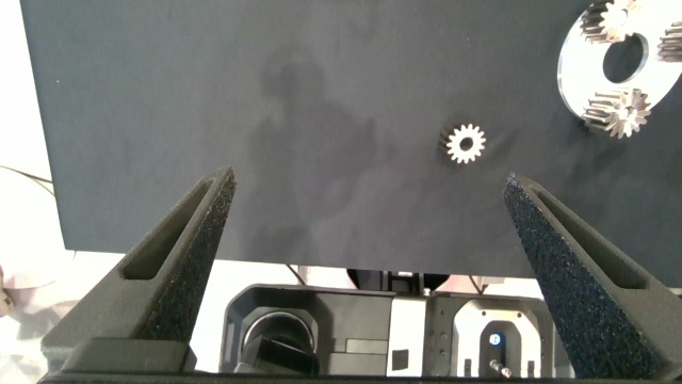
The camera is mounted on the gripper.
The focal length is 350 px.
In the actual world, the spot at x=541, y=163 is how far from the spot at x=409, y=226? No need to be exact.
171 mm

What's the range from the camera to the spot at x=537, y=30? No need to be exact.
352 mm

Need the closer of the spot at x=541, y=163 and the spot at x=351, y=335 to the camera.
the spot at x=541, y=163

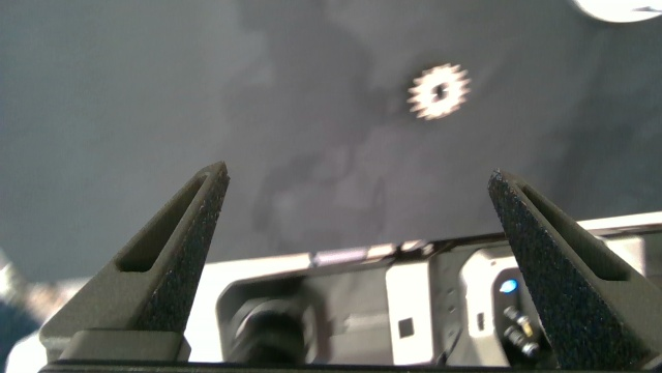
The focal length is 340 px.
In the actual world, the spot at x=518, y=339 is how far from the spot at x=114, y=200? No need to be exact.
535 mm

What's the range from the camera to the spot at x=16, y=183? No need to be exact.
290 mm

